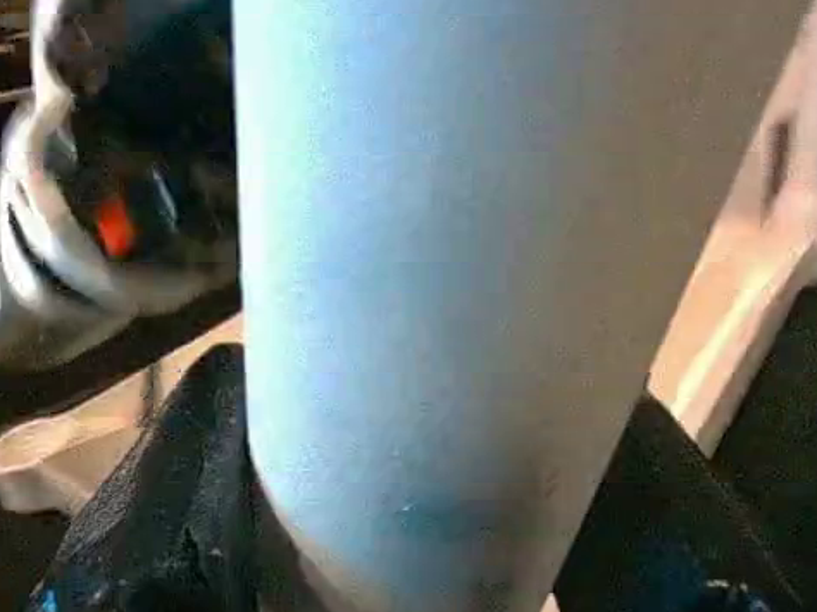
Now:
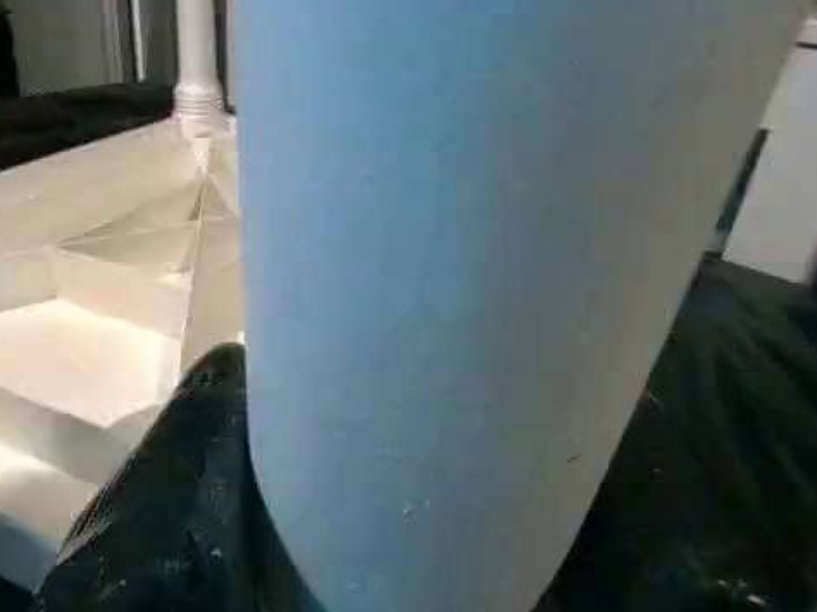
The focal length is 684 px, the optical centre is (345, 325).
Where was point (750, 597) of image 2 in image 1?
on the gripper
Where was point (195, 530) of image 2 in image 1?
on the gripper
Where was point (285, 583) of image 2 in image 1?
on the gripper
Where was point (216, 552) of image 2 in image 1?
on the gripper
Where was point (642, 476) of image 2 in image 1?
on the gripper
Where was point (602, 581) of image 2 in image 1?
on the gripper
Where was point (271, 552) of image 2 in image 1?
on the gripper
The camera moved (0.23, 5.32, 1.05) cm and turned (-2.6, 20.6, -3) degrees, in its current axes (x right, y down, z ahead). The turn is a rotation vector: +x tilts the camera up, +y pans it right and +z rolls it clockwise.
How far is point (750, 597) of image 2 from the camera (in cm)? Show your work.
In image 1: it moves with the camera, so can't triangulate
Estimated depth ~ 5.7 cm
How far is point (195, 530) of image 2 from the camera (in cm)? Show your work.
In image 1: it moves with the camera, so can't triangulate
Estimated depth ~ 6.3 cm
